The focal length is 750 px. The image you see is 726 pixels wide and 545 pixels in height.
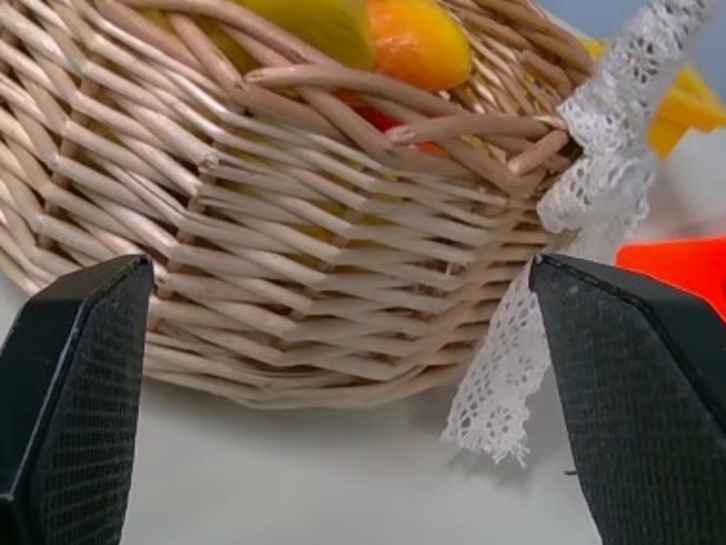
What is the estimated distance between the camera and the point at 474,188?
0.584 feet

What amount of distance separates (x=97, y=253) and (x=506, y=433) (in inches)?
5.08

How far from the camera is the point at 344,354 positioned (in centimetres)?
19.9

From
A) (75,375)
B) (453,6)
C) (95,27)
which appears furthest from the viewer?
(453,6)

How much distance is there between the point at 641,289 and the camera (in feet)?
0.279

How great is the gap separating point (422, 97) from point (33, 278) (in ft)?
0.360

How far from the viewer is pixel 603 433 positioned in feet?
0.284

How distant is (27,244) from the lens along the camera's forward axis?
0.182m

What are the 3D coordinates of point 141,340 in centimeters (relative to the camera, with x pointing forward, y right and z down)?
(9.5, -2.9, 0.9)

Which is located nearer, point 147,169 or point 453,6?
point 147,169

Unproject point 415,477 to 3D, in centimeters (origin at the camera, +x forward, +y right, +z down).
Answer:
(21.8, 1.4, 5.8)

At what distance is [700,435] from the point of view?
0.225ft

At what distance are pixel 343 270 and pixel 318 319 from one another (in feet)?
0.054

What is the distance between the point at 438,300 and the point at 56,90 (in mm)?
107

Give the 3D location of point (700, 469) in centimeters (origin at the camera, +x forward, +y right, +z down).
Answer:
(6.9, 2.9, 1.7)

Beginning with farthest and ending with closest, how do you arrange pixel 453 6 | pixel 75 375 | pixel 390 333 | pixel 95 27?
pixel 453 6 → pixel 390 333 → pixel 95 27 → pixel 75 375

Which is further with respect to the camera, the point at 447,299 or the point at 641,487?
the point at 447,299

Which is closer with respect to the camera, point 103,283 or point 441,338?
point 103,283

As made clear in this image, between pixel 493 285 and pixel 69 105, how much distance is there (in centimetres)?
11.9

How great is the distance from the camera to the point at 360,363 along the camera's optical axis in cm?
20.3

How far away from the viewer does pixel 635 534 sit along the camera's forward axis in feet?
0.261

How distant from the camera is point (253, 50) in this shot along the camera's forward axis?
150 mm

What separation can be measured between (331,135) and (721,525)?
0.367ft
